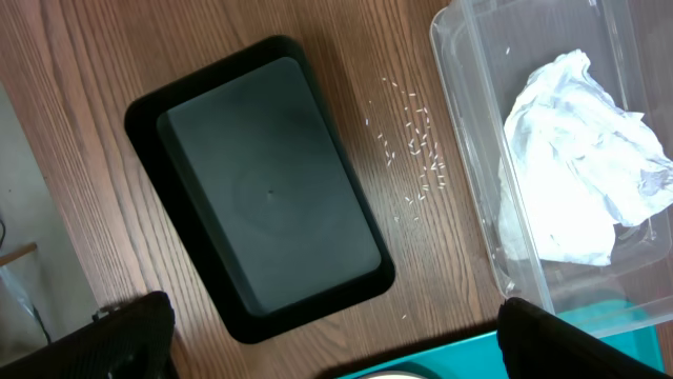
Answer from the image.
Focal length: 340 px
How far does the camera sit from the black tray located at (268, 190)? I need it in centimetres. 37.1 cm
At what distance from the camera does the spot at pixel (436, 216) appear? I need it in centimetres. 37.4 cm
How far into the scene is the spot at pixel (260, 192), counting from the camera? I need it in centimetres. 37.2 cm
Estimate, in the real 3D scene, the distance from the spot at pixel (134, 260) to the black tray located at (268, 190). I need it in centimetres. 17.7 cm
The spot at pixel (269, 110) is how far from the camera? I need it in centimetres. 35.8 cm
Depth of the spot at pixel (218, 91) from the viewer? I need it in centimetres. 35.5 cm
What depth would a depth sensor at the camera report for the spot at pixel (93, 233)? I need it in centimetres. 38.2 cm
